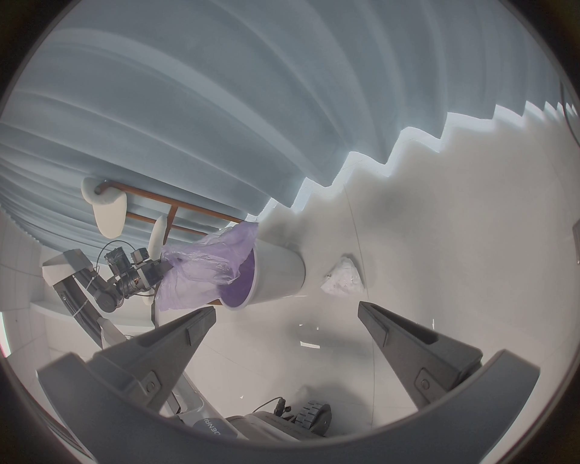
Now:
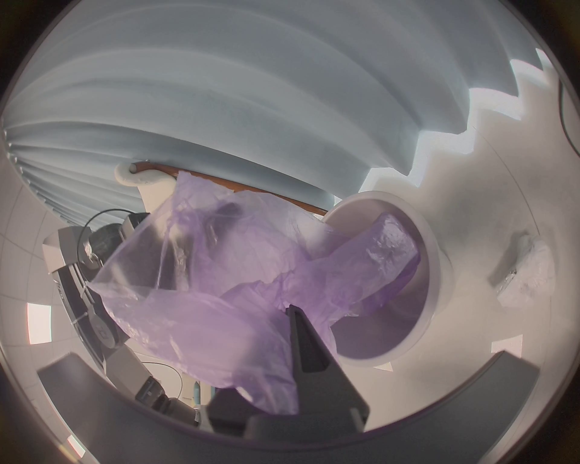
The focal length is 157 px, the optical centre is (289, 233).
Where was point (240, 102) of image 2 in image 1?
[180, 156]
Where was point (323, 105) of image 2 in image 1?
[231, 171]
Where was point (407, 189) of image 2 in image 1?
[290, 215]
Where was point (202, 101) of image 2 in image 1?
[154, 151]
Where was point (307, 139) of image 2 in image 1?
[224, 180]
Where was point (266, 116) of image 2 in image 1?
[197, 166]
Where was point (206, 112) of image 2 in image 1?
[156, 159]
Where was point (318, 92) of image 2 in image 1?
[228, 163]
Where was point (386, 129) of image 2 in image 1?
[276, 179]
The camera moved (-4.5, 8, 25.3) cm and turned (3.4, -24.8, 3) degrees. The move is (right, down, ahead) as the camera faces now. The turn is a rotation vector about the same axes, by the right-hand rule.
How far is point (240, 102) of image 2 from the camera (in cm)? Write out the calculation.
Same point in image 1: (180, 156)
Lens distortion: too large to triangulate
Depth by eye ≈ 26.9 cm
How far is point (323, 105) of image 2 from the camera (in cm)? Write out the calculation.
Same point in image 1: (231, 171)
Lens distortion: too large to triangulate
Depth by eye ≈ 23.8 cm
